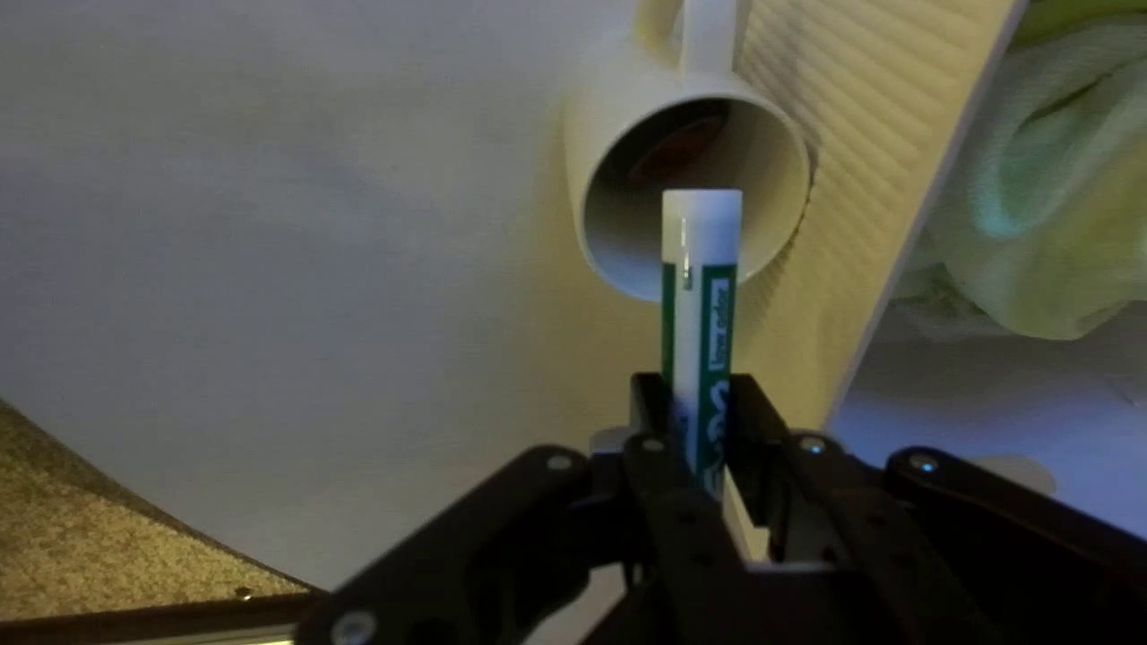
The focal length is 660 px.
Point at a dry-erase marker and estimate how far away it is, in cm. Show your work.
Pixel: (701, 314)
Edge pixels: (662, 341), (731, 342)
Apparent size = sqrt((731 - 662)**2 + (342 - 341)**2) = 69 px
Real size ~ 1.7 cm
Depth = focal length * real size / apparent size = 660 * 1.7 / 69 = 16.3 cm
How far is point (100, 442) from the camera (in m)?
0.392
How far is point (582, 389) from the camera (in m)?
0.434
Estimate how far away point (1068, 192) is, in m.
0.251
